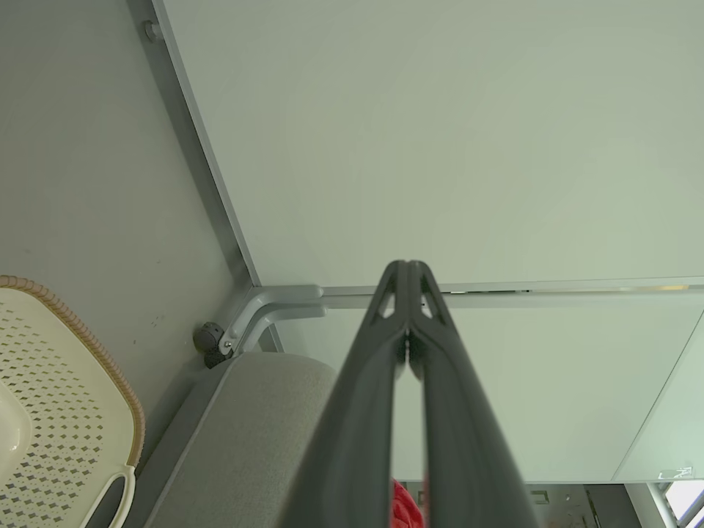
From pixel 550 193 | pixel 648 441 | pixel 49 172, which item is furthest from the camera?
pixel 648 441

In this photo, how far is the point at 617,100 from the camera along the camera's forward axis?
57.1cm

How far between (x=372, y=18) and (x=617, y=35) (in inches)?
16.05

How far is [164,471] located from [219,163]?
56.9 cm

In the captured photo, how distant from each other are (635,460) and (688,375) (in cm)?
49.5

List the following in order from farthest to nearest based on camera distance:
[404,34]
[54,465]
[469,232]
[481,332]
[481,332] > [469,232] > [404,34] > [54,465]

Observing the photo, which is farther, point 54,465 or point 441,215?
point 441,215

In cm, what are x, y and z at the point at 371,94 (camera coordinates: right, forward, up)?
(3.7, 64.8, 31.2)

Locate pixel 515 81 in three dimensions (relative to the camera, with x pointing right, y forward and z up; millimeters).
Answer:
(288, 589, 323)

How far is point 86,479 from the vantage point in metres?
0.451

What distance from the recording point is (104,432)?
1.566 ft

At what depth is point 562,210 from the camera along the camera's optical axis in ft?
2.342

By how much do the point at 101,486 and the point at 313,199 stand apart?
0.573 meters

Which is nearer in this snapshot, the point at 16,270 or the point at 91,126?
the point at 16,270

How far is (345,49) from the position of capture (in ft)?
2.004

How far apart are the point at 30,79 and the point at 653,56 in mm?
940

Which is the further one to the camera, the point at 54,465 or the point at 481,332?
the point at 481,332

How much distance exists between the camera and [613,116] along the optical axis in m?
0.588

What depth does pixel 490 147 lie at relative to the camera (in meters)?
0.663

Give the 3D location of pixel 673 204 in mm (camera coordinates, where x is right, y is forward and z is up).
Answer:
(671, 659, 124)

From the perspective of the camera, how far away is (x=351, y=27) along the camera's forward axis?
59.0cm

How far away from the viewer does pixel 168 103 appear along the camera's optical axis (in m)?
0.751

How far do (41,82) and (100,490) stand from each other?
0.531m
